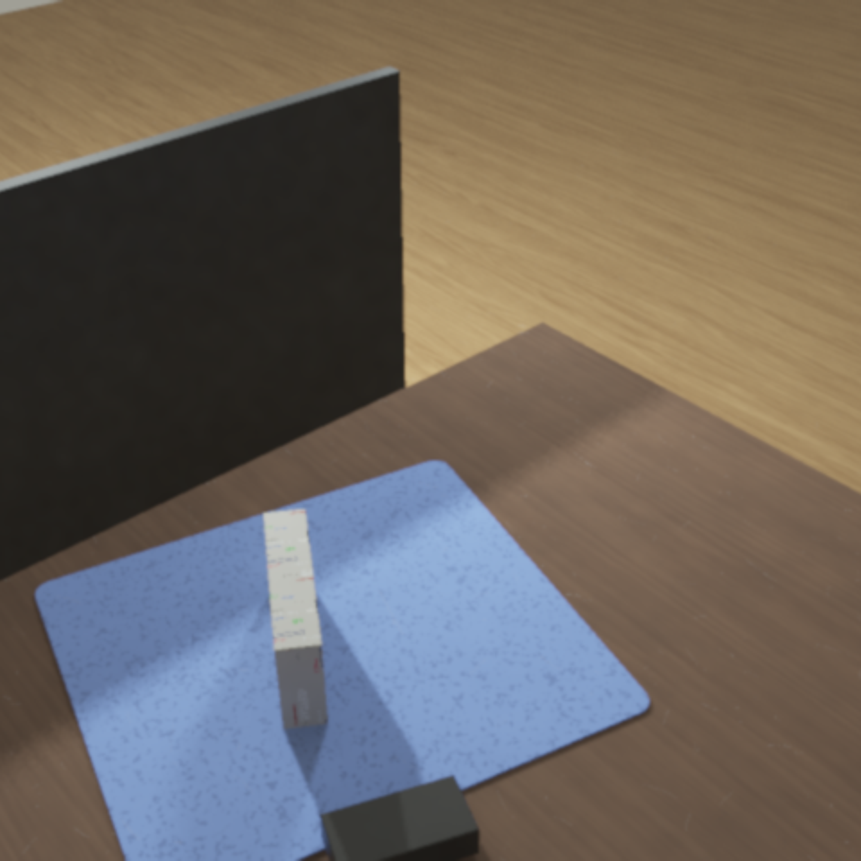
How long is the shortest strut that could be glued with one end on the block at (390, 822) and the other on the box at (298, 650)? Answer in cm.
9.5 centimetres.
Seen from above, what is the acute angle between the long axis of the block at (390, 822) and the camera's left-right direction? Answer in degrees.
20°.
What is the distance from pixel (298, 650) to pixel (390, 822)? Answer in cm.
13.5 centimetres.
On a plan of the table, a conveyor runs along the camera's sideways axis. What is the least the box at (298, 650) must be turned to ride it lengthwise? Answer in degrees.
81°.
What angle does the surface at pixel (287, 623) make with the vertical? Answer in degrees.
90°.
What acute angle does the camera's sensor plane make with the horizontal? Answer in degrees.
54°.
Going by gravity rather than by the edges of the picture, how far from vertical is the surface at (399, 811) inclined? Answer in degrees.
90°.
